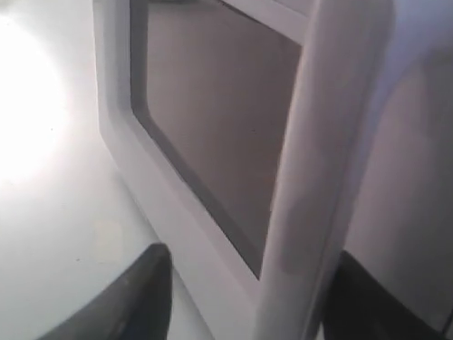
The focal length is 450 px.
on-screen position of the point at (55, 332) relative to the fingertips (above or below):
below
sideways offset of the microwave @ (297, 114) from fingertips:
right 0.4 inches
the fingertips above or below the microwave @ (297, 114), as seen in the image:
below
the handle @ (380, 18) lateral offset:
right 0.9 inches
